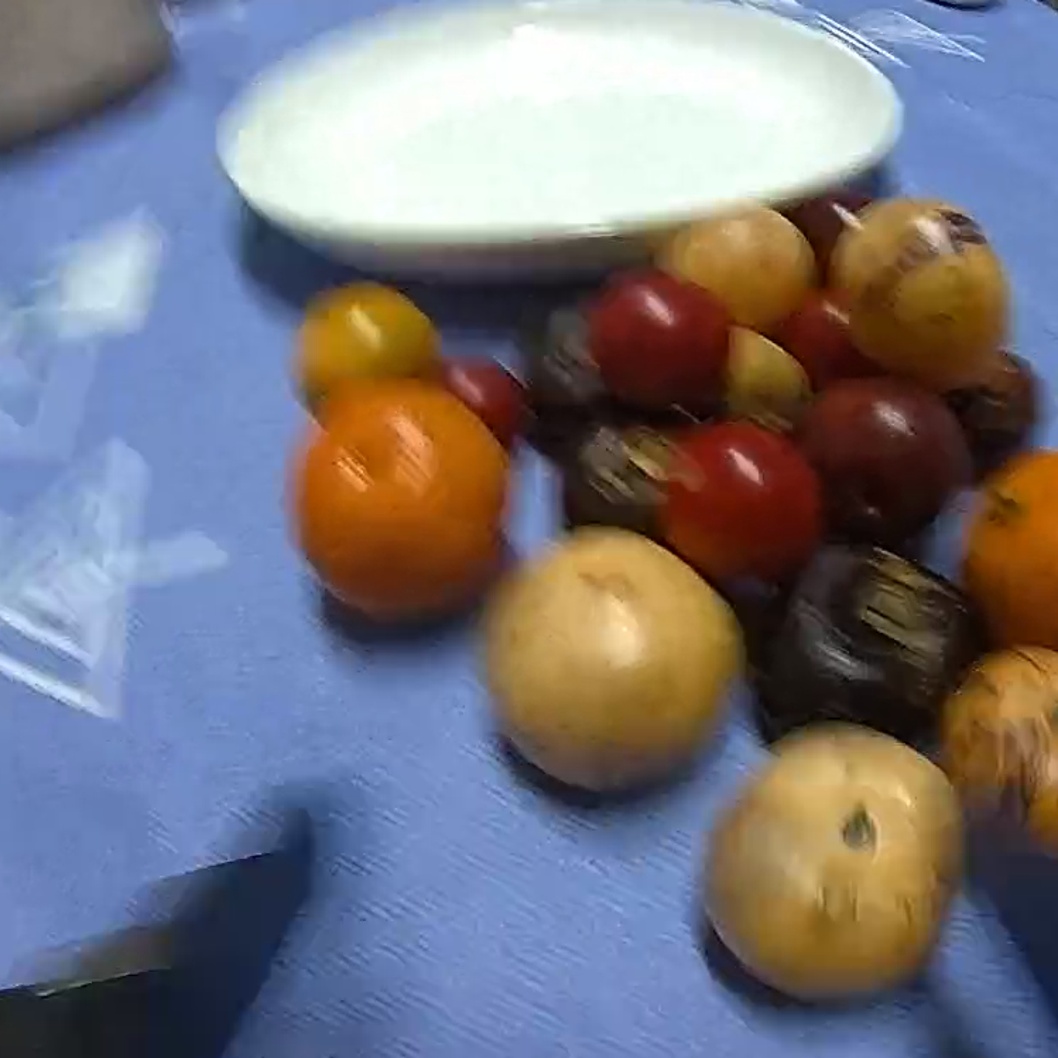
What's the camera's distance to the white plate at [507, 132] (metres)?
0.328 m

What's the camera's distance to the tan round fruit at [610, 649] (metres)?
0.140 m

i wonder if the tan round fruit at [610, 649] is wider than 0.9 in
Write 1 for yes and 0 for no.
1

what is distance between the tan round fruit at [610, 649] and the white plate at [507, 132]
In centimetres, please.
27.2 cm

